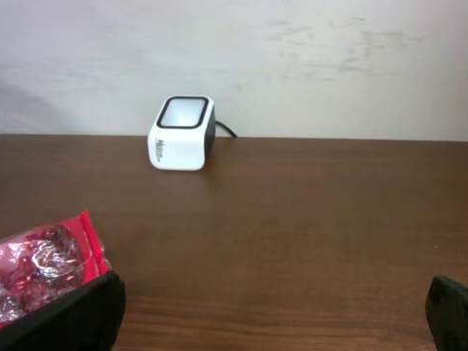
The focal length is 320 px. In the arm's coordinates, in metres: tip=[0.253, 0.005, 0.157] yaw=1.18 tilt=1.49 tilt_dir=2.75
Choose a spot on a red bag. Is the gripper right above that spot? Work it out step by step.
Red bag: pixel (28, 268)
Where the gripper would land: below the image
Offset right in the image ≈ -0.207 m
Offset up in the image ≈ 0.125 m
Image right, in the arm's axes = (cos(yaw), sin(yaw)) = (cos(1.18), sin(1.18)) = (0.381, 0.925)
Image up, in the arm's axes = (-sin(yaw), cos(yaw)) = (-0.925, 0.381)
Move = offset right × image right + offset up × image up = -0.207 × (0.381, 0.925) + 0.125 × (-0.925, 0.381) = (-0.194, -0.144) m
Target = tip + move = (0.253, 0.005) + (-0.194, -0.144) = (0.059, -0.139) m
Distance to move = √((-0.194)² + (-0.144)²) = 0.242 m
Lined up (within 0.02 m)? 0.242 ≥ 0.02, so no
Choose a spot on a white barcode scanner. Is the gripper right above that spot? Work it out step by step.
White barcode scanner: pixel (180, 139)
Where the gripper would land: below the image
Offset right in the image ≈ -0.144 m
Offset up in the image ≈ 0.384 m
Image right, in the arm's axes = (cos(yaw), sin(yaw)) = (cos(1.18), sin(1.18)) = (0.381, 0.925)
Image up, in the arm's axes = (-sin(yaw), cos(yaw)) = (-0.925, 0.381)
Move = offset right × image right + offset up × image up = -0.144 × (0.381, 0.925) + 0.384 × (-0.925, 0.381) = (-0.410, 0.013) m
Target = tip + move = (0.253, 0.005) + (-0.410, 0.013) = (-0.157, 0.018) m
Distance to move = √((-0.410)² + 0.013²) = 0.410 m
Lined up (within 0.02 m)? 0.410 ≥ 0.02, so no
